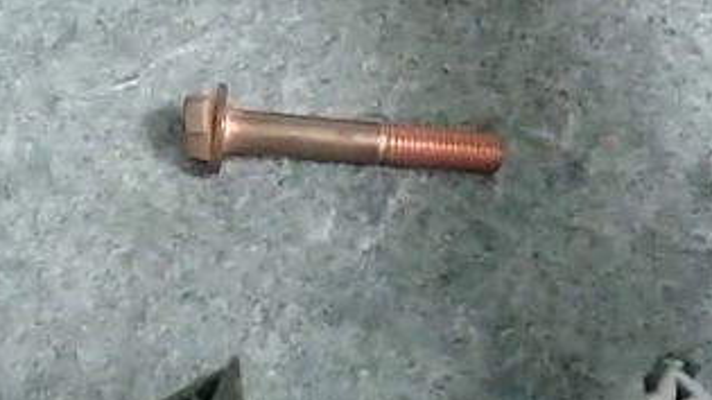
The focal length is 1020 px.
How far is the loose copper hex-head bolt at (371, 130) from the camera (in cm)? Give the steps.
Actual span ≈ 7.4 cm
Edge pixels: (184, 128), (498, 133)
Span in pixels = sqrt((498 - 184)^2 + (133 - 128)^2) = 314 px
Distance from the camera = focal length * actual span / span in pixels = 1020 * 7.4 / 314 = 24.0 cm
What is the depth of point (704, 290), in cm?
23.0
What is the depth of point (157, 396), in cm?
21.4
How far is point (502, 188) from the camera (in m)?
0.24
